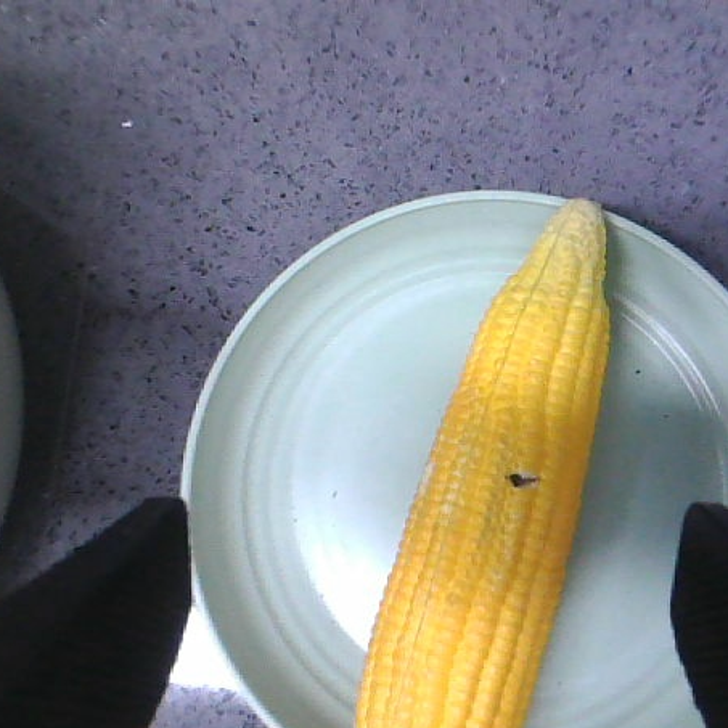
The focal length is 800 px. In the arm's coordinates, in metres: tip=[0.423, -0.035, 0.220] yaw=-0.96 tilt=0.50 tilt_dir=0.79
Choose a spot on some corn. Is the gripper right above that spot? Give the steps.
Corn: at (478, 577)
Where the gripper would land: (468, 513)
Offset right in the picture ≈ 0.003 m
Offset up in the picture ≈ -0.017 m
Picture right, in the arm's axes = (cos(yaw), sin(yaw)) = (cos(-0.96), sin(-0.96)) = (0.574, -0.819)
Picture up, in the arm's axes = (-sin(yaw), cos(yaw)) = (0.819, 0.574)
Move = offset right × picture right + offset up × picture up = 0.003 × (0.574, -0.819) + (-0.017) × (0.819, 0.574) = (-0.012, -0.012) m
Goal = tip + move = (0.423, -0.035) + (-0.012, -0.012) = (0.411, -0.047) m
Distance to move = √((-0.012)² + (-0.012)²) = 0.017 m
Lined up (within 0.02 m)? 0.017 < 0.02, so yes
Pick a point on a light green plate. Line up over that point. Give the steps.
Light green plate: at (323, 397)
Where the gripper would land: (468, 513)
Offset right in the picture ≈ -0.052 m
Offset up in the picture ≈ 0.036 m
Picture right, in the arm's axes = (cos(yaw), sin(yaw)) = (cos(-0.96), sin(-0.96)) = (0.574, -0.819)
Picture up, in the arm's axes = (-sin(yaw), cos(yaw)) = (0.819, 0.574)
Move = offset right × picture right + offset up × picture up = -0.052 × (0.574, -0.819) + 0.036 × (0.819, 0.574) = (0.000, 0.063) m
Goal = tip + move = (0.423, -0.035) + (0.000, 0.063) = (0.423, 0.028) m
Distance to move = √(0.000² + 0.063²) = 0.063 m
Lined up to begin with (within 0.02 m)? 0.063 ≥ 0.02, so no
